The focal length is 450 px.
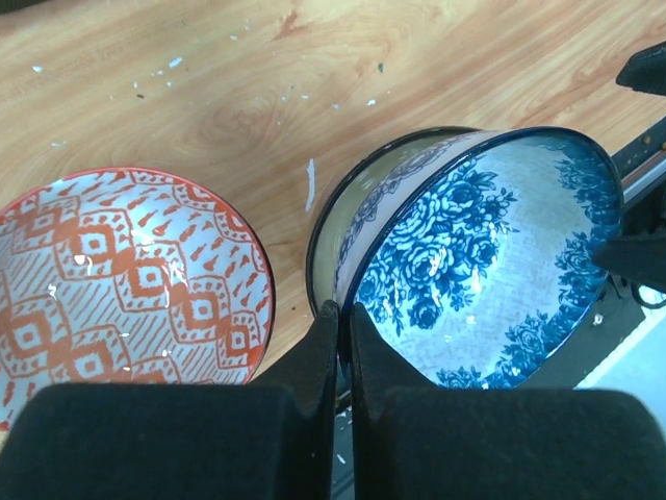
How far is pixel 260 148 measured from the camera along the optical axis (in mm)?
283

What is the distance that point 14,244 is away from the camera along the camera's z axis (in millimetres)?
175

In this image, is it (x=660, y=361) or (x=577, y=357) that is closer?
(x=577, y=357)

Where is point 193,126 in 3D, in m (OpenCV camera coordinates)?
(-0.083, -0.073, 0.269)

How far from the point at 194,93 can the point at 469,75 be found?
7.80 inches

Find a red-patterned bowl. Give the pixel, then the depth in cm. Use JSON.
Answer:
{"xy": [110, 281], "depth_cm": 21.8}

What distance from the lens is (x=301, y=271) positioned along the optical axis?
29.6cm

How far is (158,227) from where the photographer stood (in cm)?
21.9

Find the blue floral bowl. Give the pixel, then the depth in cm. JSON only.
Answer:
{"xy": [480, 261], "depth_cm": 20.1}

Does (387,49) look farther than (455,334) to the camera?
Yes

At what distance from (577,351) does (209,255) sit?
318 mm

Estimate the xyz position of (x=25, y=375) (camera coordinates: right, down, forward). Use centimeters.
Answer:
(-12.6, 5.1, 18.5)

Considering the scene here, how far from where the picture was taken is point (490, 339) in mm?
197

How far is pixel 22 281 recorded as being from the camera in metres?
0.191

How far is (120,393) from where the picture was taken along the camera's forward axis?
0.114 feet

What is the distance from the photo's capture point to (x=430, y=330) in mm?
199

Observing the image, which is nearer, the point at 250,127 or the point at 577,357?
the point at 250,127

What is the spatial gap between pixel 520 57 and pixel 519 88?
0.92 inches

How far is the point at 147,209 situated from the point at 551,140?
171 millimetres
